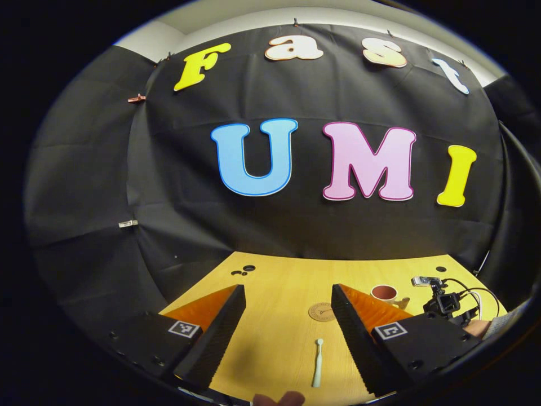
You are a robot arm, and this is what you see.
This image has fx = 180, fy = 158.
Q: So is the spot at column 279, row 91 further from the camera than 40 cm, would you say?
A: Yes.
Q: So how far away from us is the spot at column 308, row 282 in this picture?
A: 58.1 cm.
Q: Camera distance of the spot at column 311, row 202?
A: 62.6 cm.
